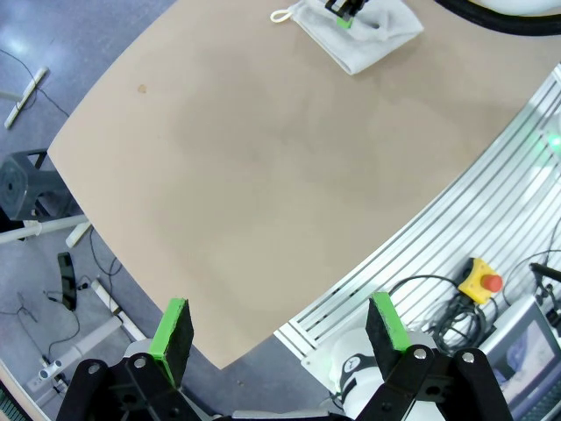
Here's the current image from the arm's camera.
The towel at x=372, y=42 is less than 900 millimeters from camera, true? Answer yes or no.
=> Yes
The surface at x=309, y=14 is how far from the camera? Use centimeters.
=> Close to 48.3 centimeters.
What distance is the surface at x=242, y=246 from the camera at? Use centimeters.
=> I'd estimate 53.7 centimeters.
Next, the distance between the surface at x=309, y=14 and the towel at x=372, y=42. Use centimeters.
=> About 12.0 centimeters apart.
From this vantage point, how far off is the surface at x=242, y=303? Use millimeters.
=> Looks like 548 millimeters.
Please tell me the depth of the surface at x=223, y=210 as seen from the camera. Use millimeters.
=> I'd say 533 millimeters.
